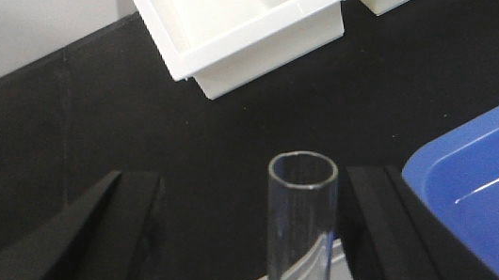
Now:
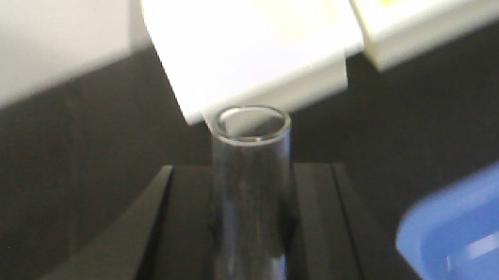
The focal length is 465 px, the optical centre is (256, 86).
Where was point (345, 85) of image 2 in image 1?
[339, 34]
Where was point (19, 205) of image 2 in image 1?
[13, 177]
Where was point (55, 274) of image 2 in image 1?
on the gripper
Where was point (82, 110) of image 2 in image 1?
[71, 79]
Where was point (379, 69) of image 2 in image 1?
[375, 15]
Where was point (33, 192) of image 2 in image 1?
[26, 164]
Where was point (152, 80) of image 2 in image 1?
[141, 44]
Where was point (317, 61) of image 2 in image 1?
[308, 8]
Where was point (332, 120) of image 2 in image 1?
[328, 71]
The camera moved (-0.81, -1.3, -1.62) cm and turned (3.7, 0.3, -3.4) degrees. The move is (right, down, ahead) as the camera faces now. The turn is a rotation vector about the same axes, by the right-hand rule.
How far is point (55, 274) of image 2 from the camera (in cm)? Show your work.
In image 1: it moves with the camera, so can't triangulate
Estimated depth ≈ 6.9 cm
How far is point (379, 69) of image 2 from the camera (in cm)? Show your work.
In image 1: (375, 15)
Lens distortion: small
Corrected for the turn = (375, 15) rotated by (-3.7, -0.3, 3.4) degrees = (375, 53)
Parallax in y = 53 - 69 = -16 px
Pixels from centre = 53 - 86 = -33 px
Depth = (focal length * move down - pixels from centre * move ahead) / parallax = (465 * (-1.3) - (-33) * (-1.62)) / (-16) = (-604.5 - 53.46) / (-16) = -657.96 / (-16) = 41.1 cm
